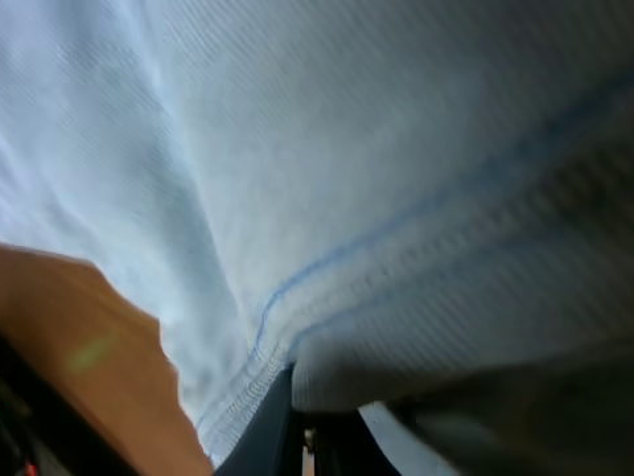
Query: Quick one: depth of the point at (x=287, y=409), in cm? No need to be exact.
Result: Close to 7 centimetres.
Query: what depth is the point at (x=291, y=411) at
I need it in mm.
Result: Approximately 73 millimetres.
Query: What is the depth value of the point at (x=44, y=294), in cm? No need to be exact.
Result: It's 25 centimetres away.
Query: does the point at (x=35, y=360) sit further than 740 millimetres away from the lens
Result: No
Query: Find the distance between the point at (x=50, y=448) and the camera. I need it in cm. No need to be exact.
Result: Somewhere near 29 centimetres.
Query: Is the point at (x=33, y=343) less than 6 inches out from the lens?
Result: No
